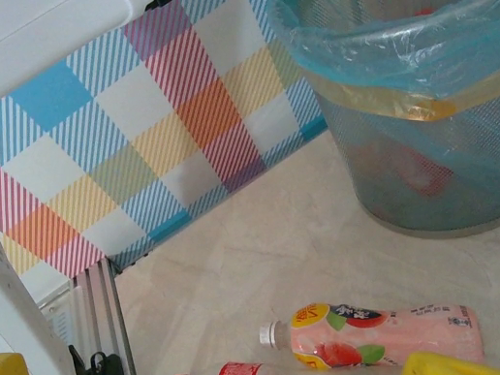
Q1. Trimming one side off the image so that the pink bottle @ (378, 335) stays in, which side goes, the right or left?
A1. left

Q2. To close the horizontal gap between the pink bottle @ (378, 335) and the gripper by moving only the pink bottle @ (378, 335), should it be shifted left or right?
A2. left

